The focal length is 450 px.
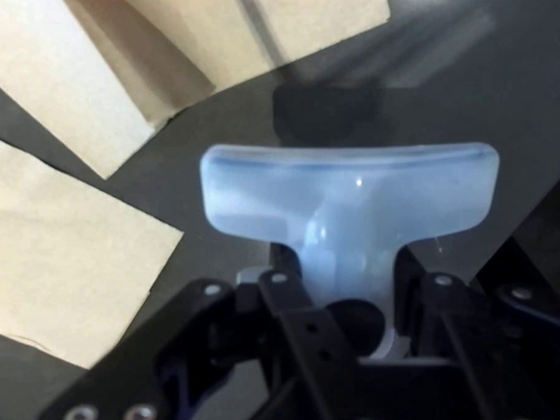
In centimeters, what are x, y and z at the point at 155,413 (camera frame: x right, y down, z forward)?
(-2.3, 3.7, 8.1)

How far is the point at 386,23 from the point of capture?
191mm

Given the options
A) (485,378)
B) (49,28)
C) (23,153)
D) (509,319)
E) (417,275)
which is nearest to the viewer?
(485,378)

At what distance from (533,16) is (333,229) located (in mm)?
131

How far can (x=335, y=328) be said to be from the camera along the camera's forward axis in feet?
0.33

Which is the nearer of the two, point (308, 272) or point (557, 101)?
point (308, 272)

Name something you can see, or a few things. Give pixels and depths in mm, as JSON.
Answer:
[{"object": "flat tan paper sheet", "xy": [0, 233], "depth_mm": 242}]

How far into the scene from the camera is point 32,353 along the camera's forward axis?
291 millimetres

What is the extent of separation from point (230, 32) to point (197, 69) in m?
0.02

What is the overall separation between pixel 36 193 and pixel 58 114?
48 millimetres

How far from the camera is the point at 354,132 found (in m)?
0.21

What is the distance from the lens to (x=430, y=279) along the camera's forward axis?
0.446 ft

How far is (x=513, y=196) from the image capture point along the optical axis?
0.755 feet

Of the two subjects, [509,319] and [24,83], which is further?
[24,83]

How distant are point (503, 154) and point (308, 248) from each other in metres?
0.13

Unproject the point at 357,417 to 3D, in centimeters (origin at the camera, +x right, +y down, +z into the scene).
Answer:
(1.2, 3.3, 7.2)

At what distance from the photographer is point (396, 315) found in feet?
0.52

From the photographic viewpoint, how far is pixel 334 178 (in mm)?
134
